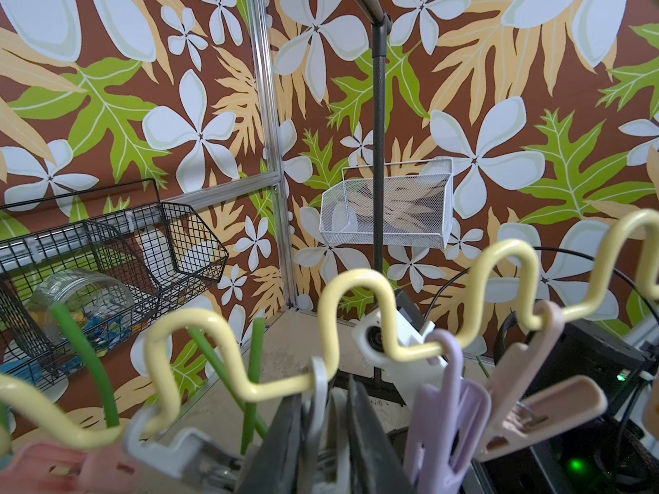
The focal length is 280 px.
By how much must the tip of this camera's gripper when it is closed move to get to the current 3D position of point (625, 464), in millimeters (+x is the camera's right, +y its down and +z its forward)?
(195, 85, 89)

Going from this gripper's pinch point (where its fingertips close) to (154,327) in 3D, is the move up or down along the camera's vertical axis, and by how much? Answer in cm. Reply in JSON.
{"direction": "up", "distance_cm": 2.9}

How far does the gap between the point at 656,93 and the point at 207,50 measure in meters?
0.777

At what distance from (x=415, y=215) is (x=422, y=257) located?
4.09 inches

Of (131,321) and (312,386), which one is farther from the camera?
(131,321)

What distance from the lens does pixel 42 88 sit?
351mm

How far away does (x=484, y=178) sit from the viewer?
565 mm

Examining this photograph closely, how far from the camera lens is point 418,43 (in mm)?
535

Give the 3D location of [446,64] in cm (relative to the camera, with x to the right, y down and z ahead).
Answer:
(22.4, -32.8, 52.7)

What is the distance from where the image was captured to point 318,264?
2.810ft

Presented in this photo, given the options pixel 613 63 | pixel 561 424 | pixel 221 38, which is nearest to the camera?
pixel 561 424

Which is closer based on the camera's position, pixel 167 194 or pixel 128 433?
pixel 128 433

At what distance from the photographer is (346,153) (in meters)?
0.686

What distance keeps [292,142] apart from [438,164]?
379mm

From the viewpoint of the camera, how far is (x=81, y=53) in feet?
1.251

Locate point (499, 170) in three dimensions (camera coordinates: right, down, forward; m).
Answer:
(0.337, -0.143, 0.548)

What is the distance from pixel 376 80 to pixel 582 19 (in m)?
0.357

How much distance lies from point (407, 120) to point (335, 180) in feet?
0.728

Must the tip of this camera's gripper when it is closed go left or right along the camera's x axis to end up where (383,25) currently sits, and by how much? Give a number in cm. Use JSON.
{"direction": "right", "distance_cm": 6.9}

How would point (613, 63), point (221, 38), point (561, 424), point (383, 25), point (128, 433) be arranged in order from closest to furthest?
point (128, 433) < point (561, 424) < point (383, 25) < point (613, 63) < point (221, 38)

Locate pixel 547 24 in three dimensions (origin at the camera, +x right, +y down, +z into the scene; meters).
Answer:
(0.355, -0.339, 0.446)

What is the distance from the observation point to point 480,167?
0.562 meters

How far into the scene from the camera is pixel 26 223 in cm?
35.5

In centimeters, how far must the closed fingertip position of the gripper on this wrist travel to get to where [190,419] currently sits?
60.1

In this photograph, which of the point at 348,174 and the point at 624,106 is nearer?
the point at 624,106

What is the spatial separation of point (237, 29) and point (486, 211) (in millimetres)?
670

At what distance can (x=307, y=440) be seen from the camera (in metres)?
0.085
